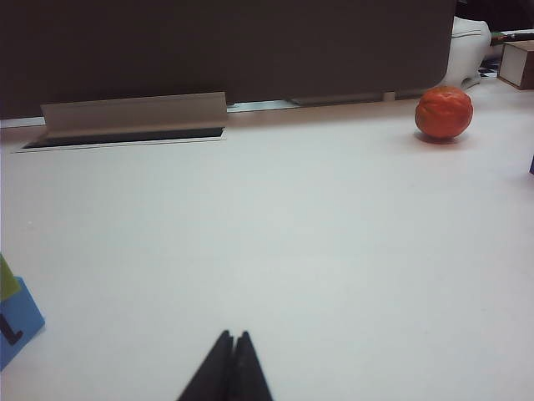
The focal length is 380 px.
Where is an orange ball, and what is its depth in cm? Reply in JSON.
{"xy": [444, 110], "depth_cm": 53.4}
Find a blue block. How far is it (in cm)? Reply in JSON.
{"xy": [21, 319], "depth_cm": 29.0}
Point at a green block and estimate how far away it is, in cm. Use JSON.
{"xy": [10, 286], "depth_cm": 27.4}
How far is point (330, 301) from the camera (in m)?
0.310
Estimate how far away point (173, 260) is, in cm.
37.5
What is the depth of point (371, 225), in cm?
39.8
